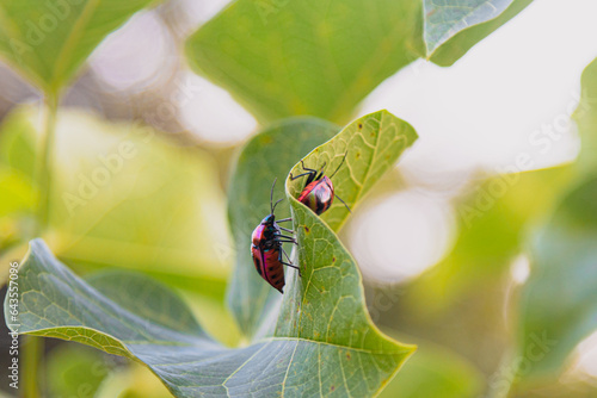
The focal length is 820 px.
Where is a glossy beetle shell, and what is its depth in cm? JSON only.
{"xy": [268, 253], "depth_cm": 19.3}
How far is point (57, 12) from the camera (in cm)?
22.0
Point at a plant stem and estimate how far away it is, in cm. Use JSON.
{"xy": [45, 163], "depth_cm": 22.5}
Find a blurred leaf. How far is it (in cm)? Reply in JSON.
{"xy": [257, 204], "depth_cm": 22.5}
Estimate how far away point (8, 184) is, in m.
0.276
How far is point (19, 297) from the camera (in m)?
0.178
